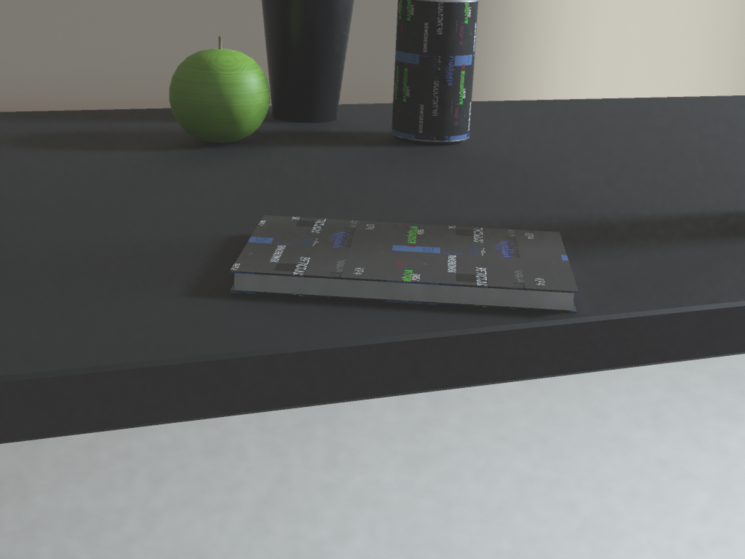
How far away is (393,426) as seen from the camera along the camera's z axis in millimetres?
2728

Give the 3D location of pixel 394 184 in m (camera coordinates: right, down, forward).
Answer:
(0.016, -0.067, 0.893)

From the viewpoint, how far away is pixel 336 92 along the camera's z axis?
1.128 metres

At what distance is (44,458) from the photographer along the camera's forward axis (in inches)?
98.28

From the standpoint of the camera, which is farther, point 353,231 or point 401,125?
point 401,125

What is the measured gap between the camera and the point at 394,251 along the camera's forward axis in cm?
67.8

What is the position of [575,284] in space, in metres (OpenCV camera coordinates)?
(0.102, 0.002, 0.633)

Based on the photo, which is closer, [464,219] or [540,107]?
[464,219]

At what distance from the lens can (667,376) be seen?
121.79 inches

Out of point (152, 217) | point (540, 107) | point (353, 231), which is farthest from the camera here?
point (540, 107)

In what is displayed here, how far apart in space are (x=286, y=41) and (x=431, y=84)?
15.1 cm

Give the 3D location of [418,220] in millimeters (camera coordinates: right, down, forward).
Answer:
(29, -37, 795)

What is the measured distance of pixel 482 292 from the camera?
0.626m

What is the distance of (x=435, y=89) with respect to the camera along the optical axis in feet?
3.363

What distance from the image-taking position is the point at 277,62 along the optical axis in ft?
3.639

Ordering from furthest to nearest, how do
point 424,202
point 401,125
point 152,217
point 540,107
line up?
point 540,107 → point 401,125 → point 424,202 → point 152,217

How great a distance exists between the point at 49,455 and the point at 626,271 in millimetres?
2006

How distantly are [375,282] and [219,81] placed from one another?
0.393 meters

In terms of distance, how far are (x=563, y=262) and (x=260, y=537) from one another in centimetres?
165.2

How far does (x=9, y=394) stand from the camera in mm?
514

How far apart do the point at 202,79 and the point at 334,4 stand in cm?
17.4

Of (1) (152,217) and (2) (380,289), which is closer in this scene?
(2) (380,289)

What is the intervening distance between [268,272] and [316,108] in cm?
51.1
